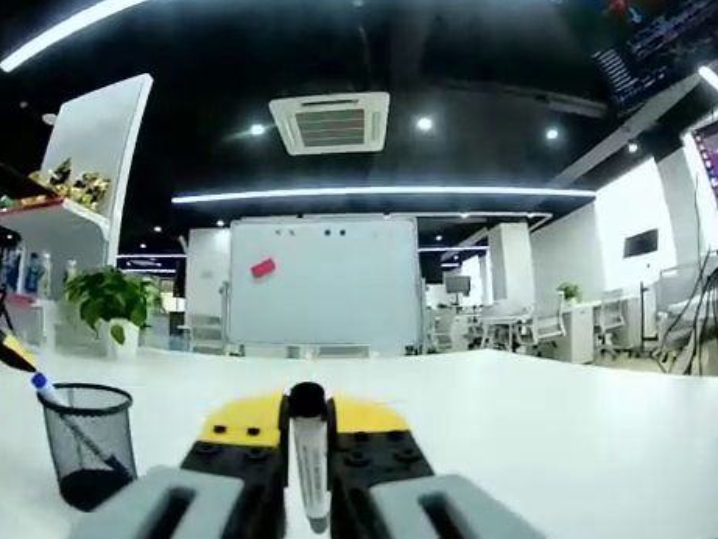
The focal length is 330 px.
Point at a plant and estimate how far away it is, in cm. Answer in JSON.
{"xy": [103, 293], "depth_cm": 86.7}
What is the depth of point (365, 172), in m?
4.384
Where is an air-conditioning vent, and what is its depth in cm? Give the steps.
Location: (318, 125)
Endpoints: (277, 128), (386, 121)
Apparent size = √((386 - 277)² + (128 - 121)²) = 109 px
Physical size ≈ 93.8 cm
Depth = focal length · physical size / apparent size = 330 · 93.8 / 109 = 284.0 cm
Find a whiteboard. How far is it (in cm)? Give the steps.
Location: (343, 285)
Endpoints: (230, 278), (423, 286)
Apparent size = √((423 - 230)² + (286 - 278)²) = 193 px
Physical size ≈ 89.5 cm
Depth = focal length · physical size / apparent size = 330 · 89.5 / 193 = 153.0 cm
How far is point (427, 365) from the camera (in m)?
0.935
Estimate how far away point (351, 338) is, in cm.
141.0
